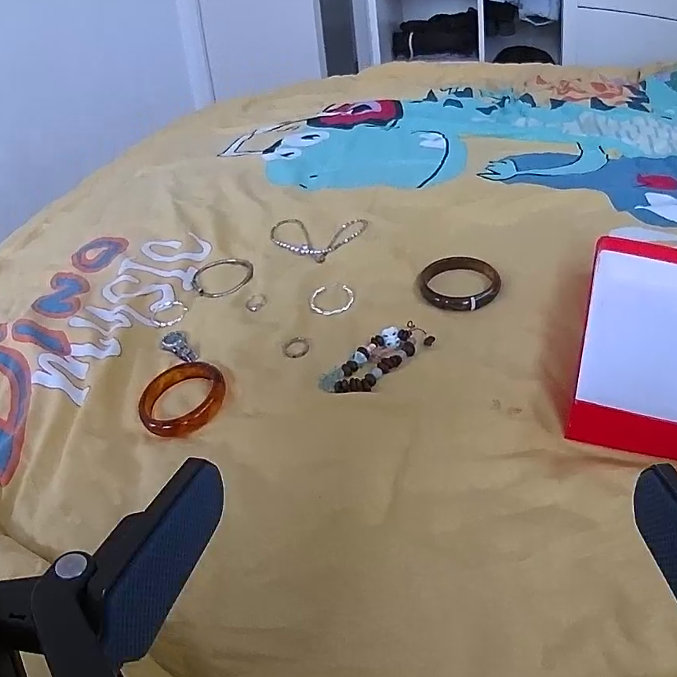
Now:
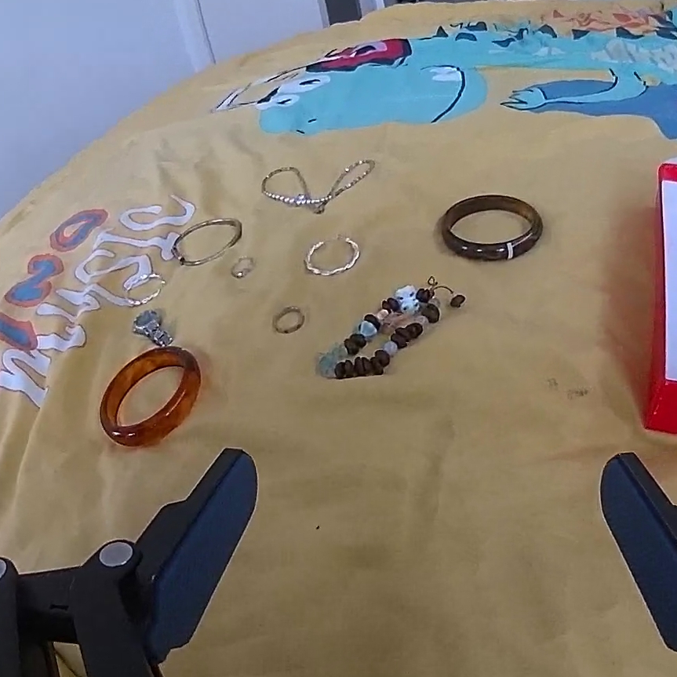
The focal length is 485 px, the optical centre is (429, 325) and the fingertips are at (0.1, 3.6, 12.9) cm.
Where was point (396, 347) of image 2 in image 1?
[381, 372]
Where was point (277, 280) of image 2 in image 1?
[285, 315]
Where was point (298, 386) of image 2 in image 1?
[304, 397]
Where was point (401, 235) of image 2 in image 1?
[387, 286]
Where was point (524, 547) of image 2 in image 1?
[467, 518]
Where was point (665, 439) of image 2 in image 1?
[579, 446]
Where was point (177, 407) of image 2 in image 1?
[207, 409]
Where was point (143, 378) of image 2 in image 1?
[173, 386]
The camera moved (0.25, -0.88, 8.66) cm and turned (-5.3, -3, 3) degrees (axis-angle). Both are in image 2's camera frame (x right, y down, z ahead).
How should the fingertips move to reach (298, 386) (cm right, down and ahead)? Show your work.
Same point in image 1: (304, 397)
Lens distortion: small
With the camera's turn undone = (304, 397) rotated by (5.3, 3, -3) degrees = (335, 357)
Disparity in x = 335 - 298 = 37 px
Pixels from centre = 335 - 429 = -94 px
Depth = (focal length * move right - pixels from centre * move ahead) / disparity = (485 * 0.25 - (-94) * 8.66) / 37 = (121.25 - (-814.04)) / 37 = 935.29 / 37 = 25.3 cm
Right of the camera: about -7.0 cm
Down from the camera: about 3.3 cm
From the fingertips = (right, down, depth) - fingertips = (-7.0, 3.3, 25.3) - (0.1, 3.6, 12.9) = (-7.1, -0.3, 12.4) cm
Between the fingers? no
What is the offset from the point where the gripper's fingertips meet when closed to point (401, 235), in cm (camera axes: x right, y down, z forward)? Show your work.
Same point in image 1: (387, 286)
Lens distortion: small
With the camera's turn undone = (387, 286) rotated by (5.3, 3, -3) degrees = (409, 242)
Disparity in x = 409 - 401 = 8 px, too small to triangulate
Depth: about 35.4 cm
Right of the camera = (x - centre x) * depth / focal length = (401 - 429) * 35.4 / 485 = -2.0 cm
Down from the camera = (y - centre y) * depth / focal length = (235 - 325) * 35.4 / 485 = -6.6 cm
From the fingertips = (right, down, depth) - fingertips = (-2.0, -6.6, 35.4) - (0.1, 3.6, 12.9) = (-2.1, -10.2, 22.5) cm
Between the fingers? no
